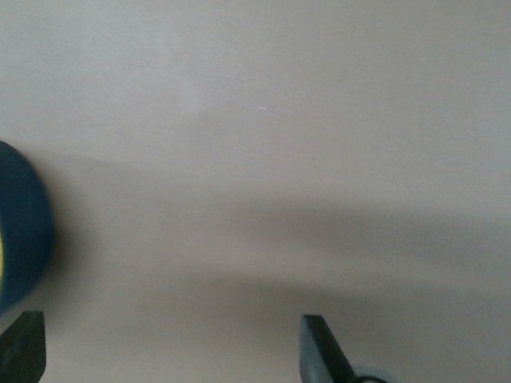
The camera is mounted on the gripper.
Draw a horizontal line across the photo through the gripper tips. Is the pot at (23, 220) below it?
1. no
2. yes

1.

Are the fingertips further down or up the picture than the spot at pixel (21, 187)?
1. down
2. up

1.

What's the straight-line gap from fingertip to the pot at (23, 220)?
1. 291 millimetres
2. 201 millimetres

2.

